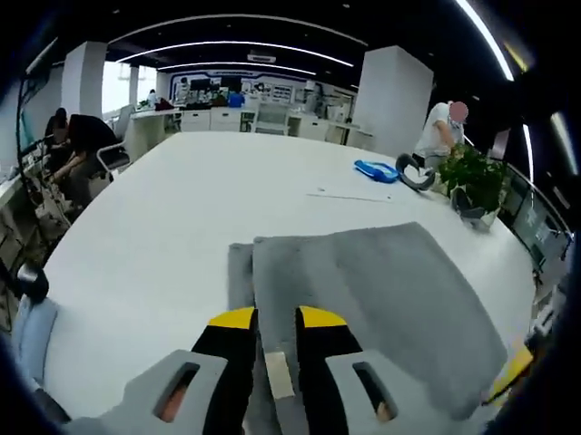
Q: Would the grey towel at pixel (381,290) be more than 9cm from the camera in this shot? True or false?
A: True.
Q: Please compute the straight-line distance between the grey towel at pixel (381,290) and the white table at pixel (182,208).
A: I get 31.0cm.
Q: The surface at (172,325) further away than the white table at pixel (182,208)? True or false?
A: False.
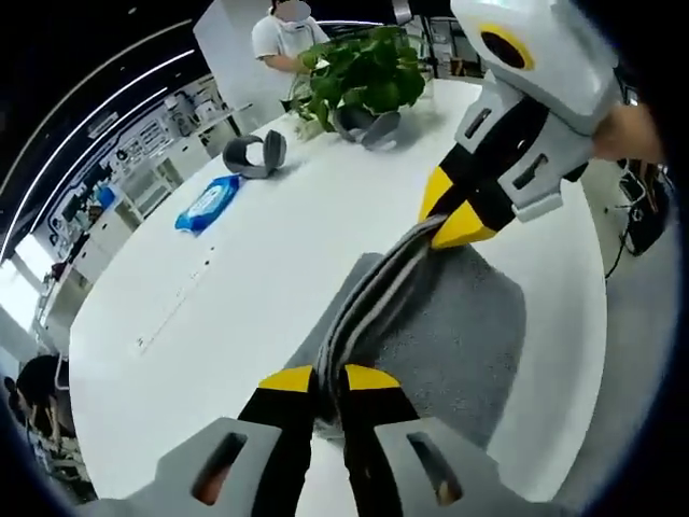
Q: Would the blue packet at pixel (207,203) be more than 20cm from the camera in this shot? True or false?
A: True.
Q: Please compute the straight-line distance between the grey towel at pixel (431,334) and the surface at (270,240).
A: I get 27.0cm.
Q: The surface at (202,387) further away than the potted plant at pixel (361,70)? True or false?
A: False.
